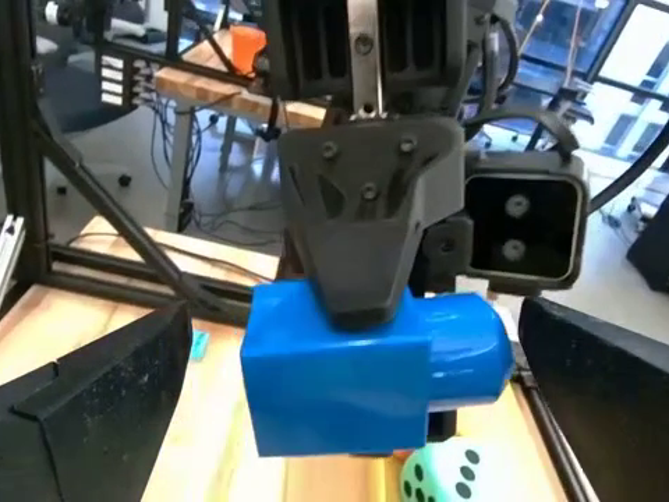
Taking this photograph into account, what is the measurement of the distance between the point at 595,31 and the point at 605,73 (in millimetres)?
411

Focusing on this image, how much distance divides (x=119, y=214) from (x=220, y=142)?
8.159 feet

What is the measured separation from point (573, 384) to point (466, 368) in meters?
0.02

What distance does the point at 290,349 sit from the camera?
8.9cm

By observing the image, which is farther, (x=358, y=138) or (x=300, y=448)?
(x=358, y=138)

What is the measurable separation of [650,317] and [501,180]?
321.2cm

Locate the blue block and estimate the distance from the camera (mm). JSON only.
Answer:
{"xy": [367, 366], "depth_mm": 89}

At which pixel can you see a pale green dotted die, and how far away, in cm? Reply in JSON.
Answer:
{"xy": [446, 473], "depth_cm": 44.7}

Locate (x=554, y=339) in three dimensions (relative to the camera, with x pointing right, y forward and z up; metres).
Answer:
(0.046, 0.096, -0.018)

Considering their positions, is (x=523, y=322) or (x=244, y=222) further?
(x=244, y=222)

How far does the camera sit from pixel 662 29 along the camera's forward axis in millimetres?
4172

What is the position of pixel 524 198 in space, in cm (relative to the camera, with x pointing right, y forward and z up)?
(7.4, 17.8, 2.0)

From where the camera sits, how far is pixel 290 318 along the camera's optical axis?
9.9 centimetres

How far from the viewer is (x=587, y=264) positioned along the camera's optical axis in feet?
10.42

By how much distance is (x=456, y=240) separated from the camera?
0.18m

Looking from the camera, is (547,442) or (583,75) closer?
(547,442)

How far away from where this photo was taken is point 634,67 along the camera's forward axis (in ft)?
14.25

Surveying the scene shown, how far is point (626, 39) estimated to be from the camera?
4.27 m

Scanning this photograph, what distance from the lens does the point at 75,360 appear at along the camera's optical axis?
73 mm
